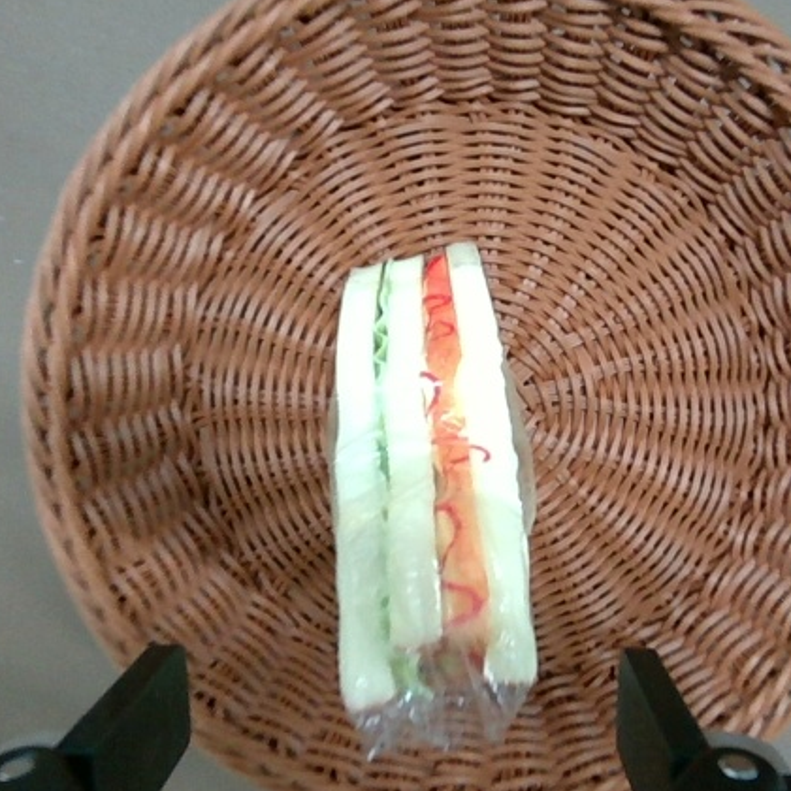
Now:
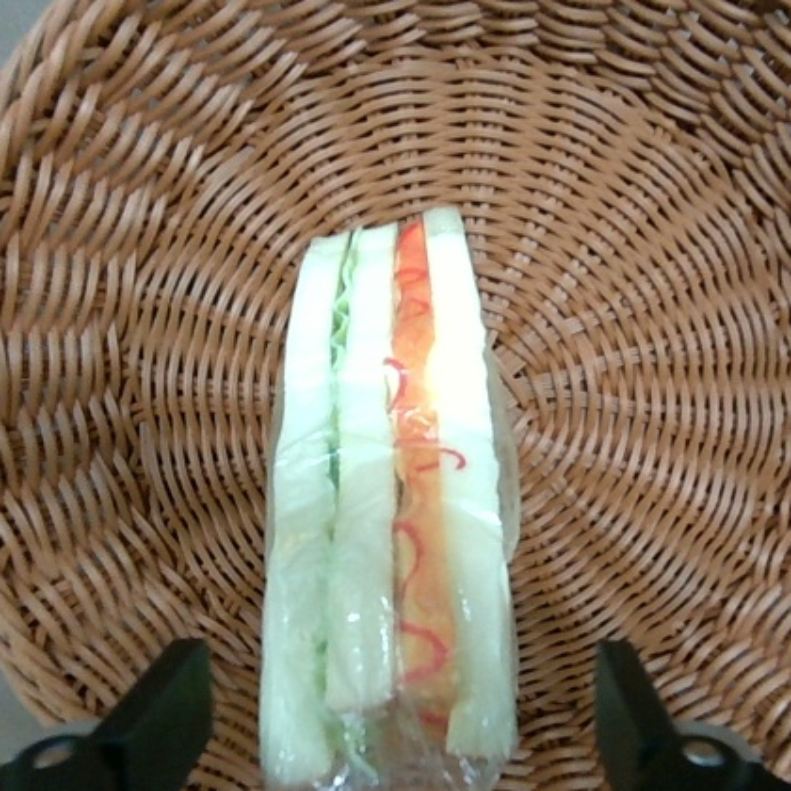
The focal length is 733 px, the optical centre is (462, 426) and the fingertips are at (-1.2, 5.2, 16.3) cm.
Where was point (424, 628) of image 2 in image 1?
[463, 585]
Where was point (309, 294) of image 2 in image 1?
[352, 318]
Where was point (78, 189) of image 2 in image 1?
[153, 231]
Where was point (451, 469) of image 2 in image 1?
[479, 462]
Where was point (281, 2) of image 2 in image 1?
[324, 72]
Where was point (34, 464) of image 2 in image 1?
[118, 464]
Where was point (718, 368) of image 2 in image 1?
[698, 374]
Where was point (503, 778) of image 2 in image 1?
[519, 729]
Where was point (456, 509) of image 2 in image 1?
[485, 492]
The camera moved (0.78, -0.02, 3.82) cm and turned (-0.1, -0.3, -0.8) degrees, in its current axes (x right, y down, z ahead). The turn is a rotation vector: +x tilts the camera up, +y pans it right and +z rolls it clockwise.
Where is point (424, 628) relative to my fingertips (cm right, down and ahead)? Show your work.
Same point in image 1: (463, 585)
Lens distortion: small
Without the rotation = (463, 585) rotated by (0.1, 0.3, 0.8) degrees = (465, 584)
Disparity in y = 584 - 628 = -44 px
Pixels from centre = 584 - 426 = 158 px
Depth = (focal length * move down - pixels from centre * move ahead) / disparity = (733 * (-0.02) - 158 * 3.82) / (-44) = (-14.66 - 603.56) / (-44) = -618.22 / (-44) = 14.1 cm
Right of the camera = (x - centre x) * depth / focal length = (424 - 462) * 14.1 / 733 = -0.7 cm
Down from the camera = (y - centre y) * depth / focal length = (628 - 426) * 14.1 / 733 = 3.9 cm
Offset = (right, down, depth) - fingertips = (-0.7, 3.9, 14.1) - (-1.2, 5.2, 16.3) = (0.5, -1.3, -2.2) cm
Between the fingers? maybe
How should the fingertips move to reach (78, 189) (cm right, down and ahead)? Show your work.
Same point in image 1: (153, 231)
Lens distortion: small
Without the rotation = (153, 231) rotated by (0.1, 0.3, 0.8) degrees = (160, 226)
Disparity in x = 160 - 78 = 82 px
Pixels from centre = 160 - 462 = -302 px
Depth = (focal length * move right - pixels from centre * move ahead) / disparity = (733 * 0.78 - (-302) * 3.82) / 82 = (571.74 - (-1153.64)) / 82 = 1725.38 / 82 = 21.0 cm
Right of the camera = (x - centre x) * depth / focal length = (78 - 462) * 21.0 / 733 = -11.0 cm
Down from the camera = (y - centre y) * depth / focal length = (189 - 426) * 21.0 / 733 = -6.8 cm
Offset = (right, down, depth) - fingertips = (-11.0, -6.8, 21.0) - (-1.2, 5.2, 16.3) = (-9.8, -12.0, 4.7) cm
Between the fingers? no
